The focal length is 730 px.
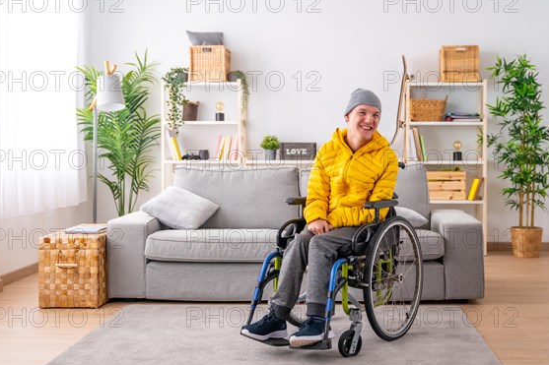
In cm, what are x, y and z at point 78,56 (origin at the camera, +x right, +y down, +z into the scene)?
(-162, -104, 608)

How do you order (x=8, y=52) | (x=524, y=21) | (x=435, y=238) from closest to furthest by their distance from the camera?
(x=435, y=238)
(x=8, y=52)
(x=524, y=21)

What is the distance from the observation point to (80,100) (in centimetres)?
617

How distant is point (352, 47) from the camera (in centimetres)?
633

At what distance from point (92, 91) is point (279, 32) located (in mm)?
1674

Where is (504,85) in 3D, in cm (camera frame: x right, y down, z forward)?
(193, -82, 614)

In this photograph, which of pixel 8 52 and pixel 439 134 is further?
pixel 439 134

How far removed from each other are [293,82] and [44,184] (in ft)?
7.48

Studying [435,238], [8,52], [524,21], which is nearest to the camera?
[435,238]

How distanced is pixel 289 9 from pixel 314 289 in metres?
3.91

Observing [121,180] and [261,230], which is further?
[121,180]

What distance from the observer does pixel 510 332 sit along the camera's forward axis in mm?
3460

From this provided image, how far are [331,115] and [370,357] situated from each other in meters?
3.59

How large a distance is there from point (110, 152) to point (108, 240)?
7.85 feet

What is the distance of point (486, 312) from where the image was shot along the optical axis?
3882 millimetres

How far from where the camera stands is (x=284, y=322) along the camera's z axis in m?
3.02

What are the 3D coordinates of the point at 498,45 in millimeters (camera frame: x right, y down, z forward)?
(1907, -1168, 6244)

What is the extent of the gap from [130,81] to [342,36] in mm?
1875

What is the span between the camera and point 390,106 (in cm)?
629

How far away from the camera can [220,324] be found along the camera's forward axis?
362 centimetres

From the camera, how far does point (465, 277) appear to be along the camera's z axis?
402cm

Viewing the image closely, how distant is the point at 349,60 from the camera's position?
6332 millimetres
